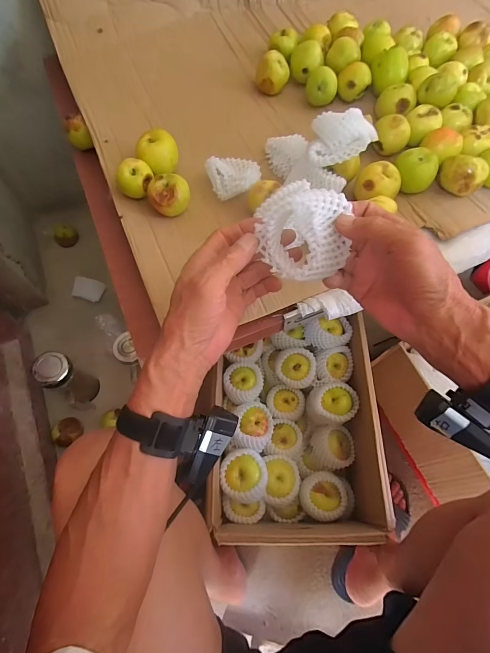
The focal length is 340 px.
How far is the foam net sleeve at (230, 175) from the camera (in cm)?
52.8
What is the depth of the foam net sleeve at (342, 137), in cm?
47.5
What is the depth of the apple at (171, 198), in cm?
50.3
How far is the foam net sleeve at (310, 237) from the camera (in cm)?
30.2
